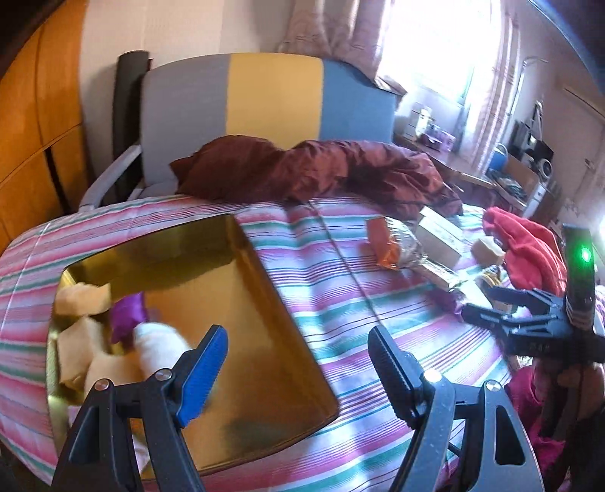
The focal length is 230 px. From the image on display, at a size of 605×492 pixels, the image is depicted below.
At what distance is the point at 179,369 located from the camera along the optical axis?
0.246 feet

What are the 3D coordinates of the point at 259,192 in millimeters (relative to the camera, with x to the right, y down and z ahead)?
(-65, -121, 377)

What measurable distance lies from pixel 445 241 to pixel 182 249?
418 mm

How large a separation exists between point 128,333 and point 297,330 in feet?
0.610

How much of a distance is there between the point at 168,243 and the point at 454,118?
72.60 inches

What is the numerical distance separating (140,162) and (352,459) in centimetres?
114.9

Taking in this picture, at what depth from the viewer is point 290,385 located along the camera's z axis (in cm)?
20.8

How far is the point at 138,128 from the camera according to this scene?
701 mm

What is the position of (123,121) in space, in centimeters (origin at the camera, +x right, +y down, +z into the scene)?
(-75.9, -62.3, 65.0)

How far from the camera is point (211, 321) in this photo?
0.806 ft

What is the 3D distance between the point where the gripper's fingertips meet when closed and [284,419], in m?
0.123

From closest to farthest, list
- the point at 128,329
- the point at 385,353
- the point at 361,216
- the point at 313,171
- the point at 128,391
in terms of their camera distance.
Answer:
the point at 128,391, the point at 385,353, the point at 128,329, the point at 313,171, the point at 361,216

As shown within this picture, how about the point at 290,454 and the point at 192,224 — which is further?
the point at 192,224

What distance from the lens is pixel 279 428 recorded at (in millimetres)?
176

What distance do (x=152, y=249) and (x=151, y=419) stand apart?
27.9cm

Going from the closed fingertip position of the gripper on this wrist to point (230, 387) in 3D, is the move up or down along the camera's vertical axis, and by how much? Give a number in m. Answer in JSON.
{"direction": "down", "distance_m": 0.085}

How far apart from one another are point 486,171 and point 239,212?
1.850 meters

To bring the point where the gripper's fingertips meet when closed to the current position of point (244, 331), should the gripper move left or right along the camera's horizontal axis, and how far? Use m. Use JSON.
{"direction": "left", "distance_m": 0.058}

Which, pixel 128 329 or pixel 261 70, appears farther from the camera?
pixel 261 70

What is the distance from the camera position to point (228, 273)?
0.296 meters

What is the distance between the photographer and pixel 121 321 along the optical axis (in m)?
0.194

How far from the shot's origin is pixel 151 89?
58.7cm

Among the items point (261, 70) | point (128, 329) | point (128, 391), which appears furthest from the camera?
point (261, 70)

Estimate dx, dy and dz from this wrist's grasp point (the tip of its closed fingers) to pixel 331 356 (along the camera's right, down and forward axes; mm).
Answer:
(37, 65, 108)

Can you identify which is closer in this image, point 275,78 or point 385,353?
point 385,353

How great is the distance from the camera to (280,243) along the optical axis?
34.8 cm

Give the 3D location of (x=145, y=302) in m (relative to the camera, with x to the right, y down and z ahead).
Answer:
(-0.192, 0.048, 0.246)
